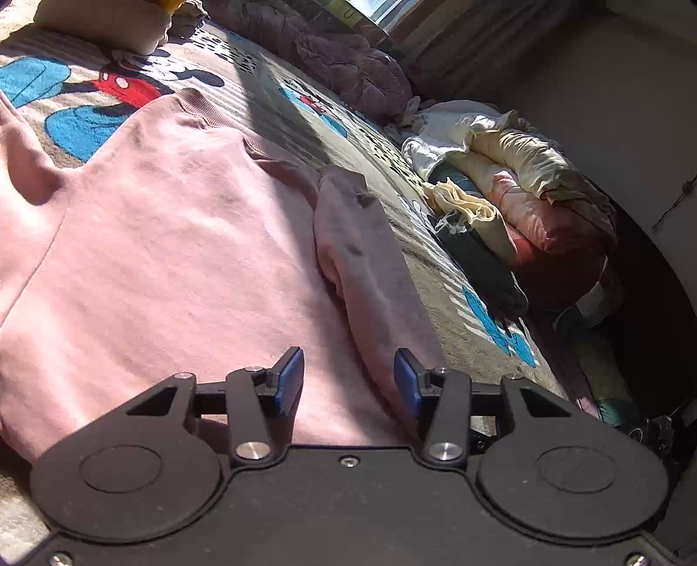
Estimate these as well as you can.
(1) What is the true 3D distance from the spot at [539, 119] to the spot at [242, 15] in cm?
Solution: Approx. 156.9 centimetres.
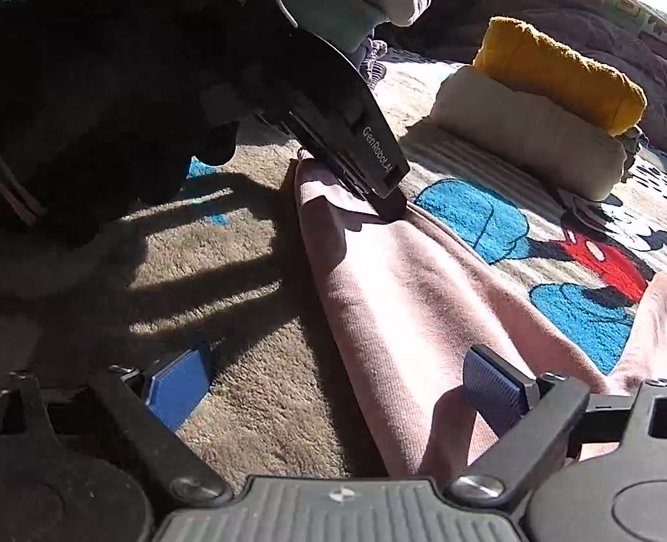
(2) What is the true 3D distance from the spot at [613, 130] to the spot at [111, 109] in cm?
Solution: Approx. 47.9 centimetres.
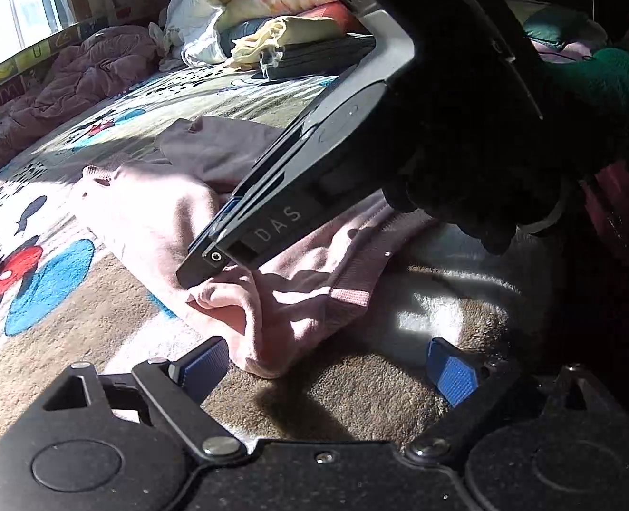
(3) What is the true 3D distance from the spot at [406, 363] to the spot at [30, 295] in cm?
Solution: Approx. 30.1 centimetres.
